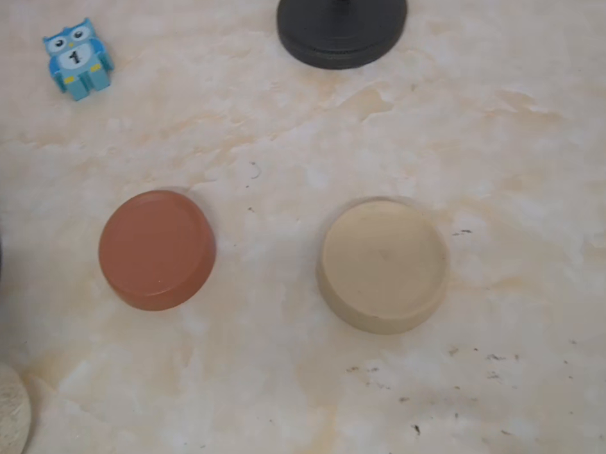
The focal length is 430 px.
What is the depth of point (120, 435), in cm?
27.5
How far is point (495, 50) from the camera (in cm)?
35.2
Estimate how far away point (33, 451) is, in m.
0.279
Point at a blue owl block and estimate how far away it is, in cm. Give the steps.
Position in the image: (82, 66)
Opposite edges: (63, 29), (91, 91)
Size in pixels = sqrt((91 - 63)^2 + (91 - 29)^2) = 68 px
Physical size: about 6.4 cm
Distance = focal length * physical size / size in pixels = 430 * 6.4 / 68 = 40.5 cm
